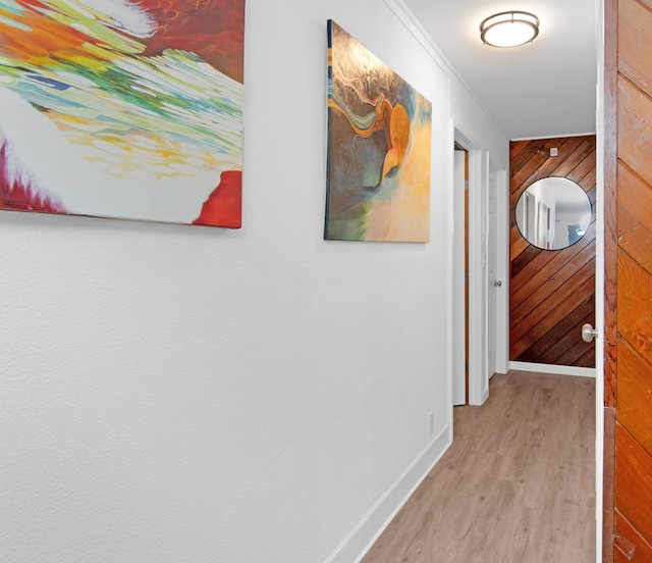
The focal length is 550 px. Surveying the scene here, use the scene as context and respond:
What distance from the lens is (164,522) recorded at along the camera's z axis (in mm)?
1269

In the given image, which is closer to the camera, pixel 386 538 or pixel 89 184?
pixel 89 184

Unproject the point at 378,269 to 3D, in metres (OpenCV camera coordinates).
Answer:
(0.23, -0.05, 2.40)

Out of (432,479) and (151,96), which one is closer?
(151,96)

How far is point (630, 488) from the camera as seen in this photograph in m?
1.37

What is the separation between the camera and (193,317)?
1338 millimetres

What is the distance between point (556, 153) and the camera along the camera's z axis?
5.35 m

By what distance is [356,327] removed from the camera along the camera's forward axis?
7.14 ft

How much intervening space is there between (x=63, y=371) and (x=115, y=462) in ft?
0.80

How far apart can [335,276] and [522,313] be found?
409 cm

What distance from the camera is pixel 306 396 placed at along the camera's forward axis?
6.00 feet

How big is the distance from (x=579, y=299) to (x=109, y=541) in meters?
5.07

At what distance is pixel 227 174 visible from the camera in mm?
1385

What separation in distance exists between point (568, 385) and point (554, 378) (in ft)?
0.81

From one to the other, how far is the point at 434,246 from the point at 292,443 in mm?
1779

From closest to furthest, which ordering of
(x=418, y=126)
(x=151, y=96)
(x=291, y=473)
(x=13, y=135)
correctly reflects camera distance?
(x=13, y=135)
(x=151, y=96)
(x=291, y=473)
(x=418, y=126)

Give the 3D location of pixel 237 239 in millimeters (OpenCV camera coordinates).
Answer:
(-238, -114, 1491)

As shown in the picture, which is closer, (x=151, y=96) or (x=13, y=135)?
(x=13, y=135)

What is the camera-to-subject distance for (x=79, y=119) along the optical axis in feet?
3.31

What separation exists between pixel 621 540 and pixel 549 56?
8.99 feet

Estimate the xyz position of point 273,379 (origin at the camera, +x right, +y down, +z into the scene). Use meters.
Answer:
(-0.16, 0.30, 1.66)

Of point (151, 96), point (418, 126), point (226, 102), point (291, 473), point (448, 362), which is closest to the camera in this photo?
point (151, 96)

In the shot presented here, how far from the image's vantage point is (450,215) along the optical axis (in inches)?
137
